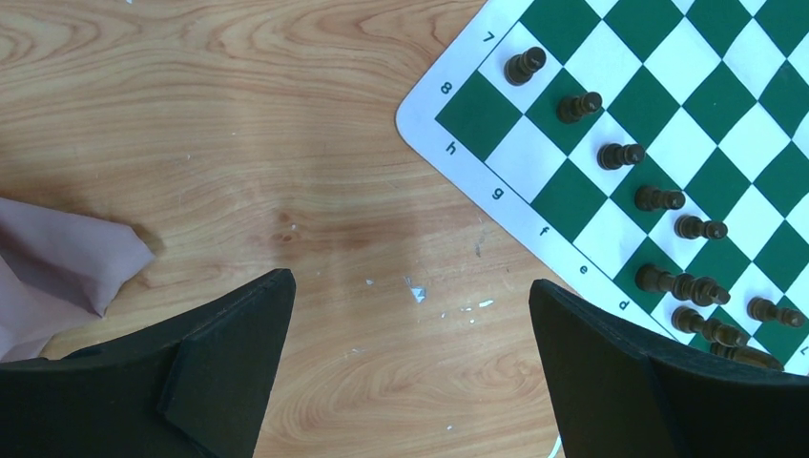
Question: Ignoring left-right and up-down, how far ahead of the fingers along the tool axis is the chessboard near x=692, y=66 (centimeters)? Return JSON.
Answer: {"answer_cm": 16.5}

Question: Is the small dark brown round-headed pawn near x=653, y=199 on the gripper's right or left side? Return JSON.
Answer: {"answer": "right"}

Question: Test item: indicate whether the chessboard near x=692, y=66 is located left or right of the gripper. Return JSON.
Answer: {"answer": "right"}

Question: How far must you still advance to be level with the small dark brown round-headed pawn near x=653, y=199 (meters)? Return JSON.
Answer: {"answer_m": 0.094}

